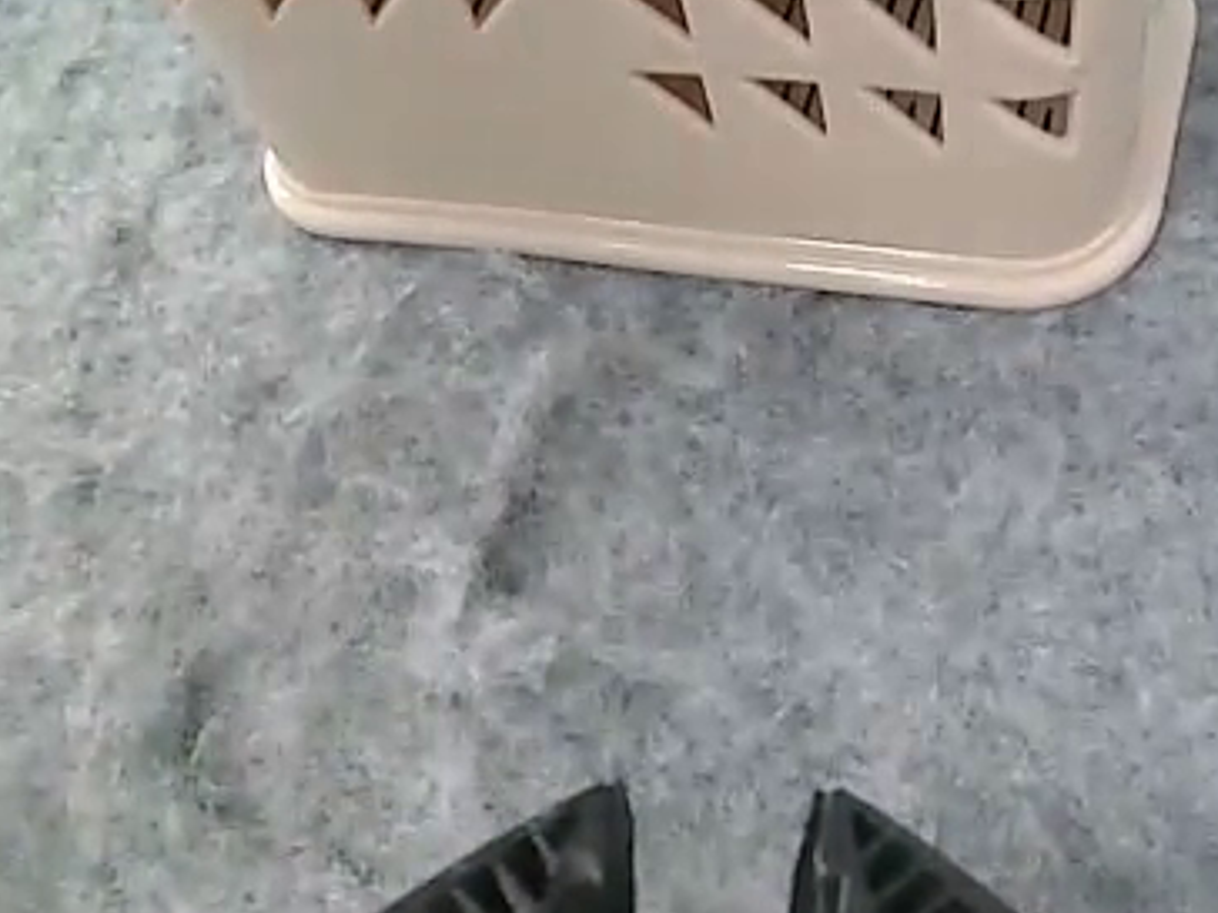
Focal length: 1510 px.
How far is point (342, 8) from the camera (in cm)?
20.0
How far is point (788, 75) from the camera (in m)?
0.190
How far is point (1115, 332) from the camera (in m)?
0.207
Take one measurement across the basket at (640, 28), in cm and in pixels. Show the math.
Physical size ≈ 14.2 cm
Opposite edges: (212, 50), (1189, 50)
Apparent size = 1189 - 212 = 977 px
